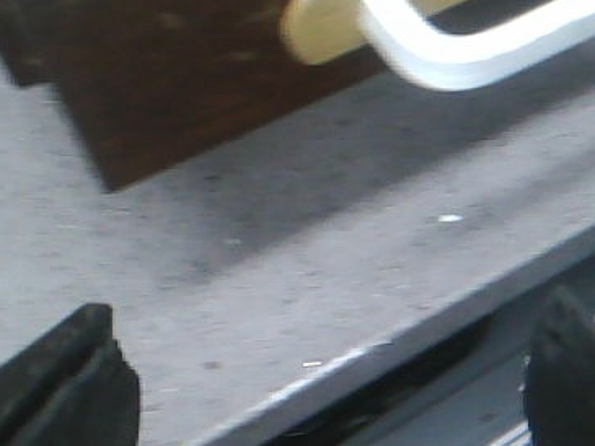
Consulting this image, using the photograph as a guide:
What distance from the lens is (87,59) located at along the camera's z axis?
0.544 feet

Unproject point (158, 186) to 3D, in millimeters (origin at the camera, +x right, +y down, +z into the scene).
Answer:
(-58, -16, 339)

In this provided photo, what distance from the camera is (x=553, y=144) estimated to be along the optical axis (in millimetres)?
339

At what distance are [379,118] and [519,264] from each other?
0.089m

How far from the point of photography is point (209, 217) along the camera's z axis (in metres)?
0.330

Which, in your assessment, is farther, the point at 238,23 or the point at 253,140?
the point at 253,140

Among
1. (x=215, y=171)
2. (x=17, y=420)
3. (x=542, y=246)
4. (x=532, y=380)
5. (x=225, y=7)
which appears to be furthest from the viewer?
(x=215, y=171)

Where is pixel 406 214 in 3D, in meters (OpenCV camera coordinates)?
(0.045, -0.004, 0.326)

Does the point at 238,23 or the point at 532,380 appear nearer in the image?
the point at 532,380

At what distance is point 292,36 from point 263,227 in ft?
0.487

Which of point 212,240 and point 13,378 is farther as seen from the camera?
point 212,240

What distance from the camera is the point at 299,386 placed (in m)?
0.297

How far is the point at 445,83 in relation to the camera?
0.182 m

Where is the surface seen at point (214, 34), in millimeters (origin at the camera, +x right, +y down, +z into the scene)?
(-18, -42, 177)

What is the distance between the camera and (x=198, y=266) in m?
0.320

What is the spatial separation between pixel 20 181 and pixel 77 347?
263 millimetres

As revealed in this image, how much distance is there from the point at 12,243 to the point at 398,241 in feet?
0.508

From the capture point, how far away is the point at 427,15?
0.659 ft

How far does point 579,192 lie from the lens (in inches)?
12.86

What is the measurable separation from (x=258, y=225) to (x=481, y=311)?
0.098m

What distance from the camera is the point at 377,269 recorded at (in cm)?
31.5

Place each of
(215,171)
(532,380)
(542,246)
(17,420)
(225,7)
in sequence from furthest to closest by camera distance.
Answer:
(215,171), (542,246), (225,7), (532,380), (17,420)

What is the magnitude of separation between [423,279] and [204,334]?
0.087m
